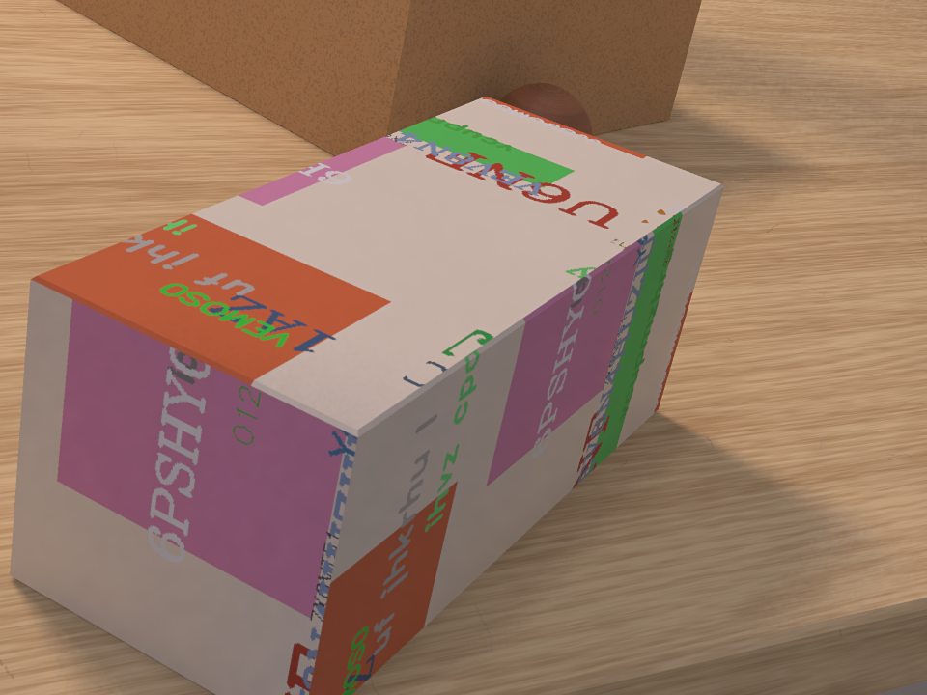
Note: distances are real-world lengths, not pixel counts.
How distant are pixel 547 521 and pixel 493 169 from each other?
8.9cm

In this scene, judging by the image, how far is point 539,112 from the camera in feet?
1.790

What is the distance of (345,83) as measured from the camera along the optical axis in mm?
549

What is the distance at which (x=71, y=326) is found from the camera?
0.285 m

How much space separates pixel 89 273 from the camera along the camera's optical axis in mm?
292

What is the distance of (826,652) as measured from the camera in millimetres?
367

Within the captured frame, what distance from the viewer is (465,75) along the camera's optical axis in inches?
21.99

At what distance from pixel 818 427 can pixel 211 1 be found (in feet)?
0.953

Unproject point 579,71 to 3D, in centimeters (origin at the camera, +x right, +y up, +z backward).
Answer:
(4.6, 11.0, -61.0)

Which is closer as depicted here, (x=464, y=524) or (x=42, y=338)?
(x=42, y=338)

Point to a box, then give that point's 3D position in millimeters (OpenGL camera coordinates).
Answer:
[345, 392], at (-21, -8, -271)

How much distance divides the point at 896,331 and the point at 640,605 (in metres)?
0.210

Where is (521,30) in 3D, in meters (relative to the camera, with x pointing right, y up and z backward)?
(0.022, 0.118, -0.571)

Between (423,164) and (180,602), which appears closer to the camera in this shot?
(180,602)

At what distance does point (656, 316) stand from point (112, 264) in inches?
6.11

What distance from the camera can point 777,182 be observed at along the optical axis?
633 mm

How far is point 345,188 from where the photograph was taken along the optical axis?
0.353m

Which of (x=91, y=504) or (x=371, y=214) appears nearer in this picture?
(x=91, y=504)
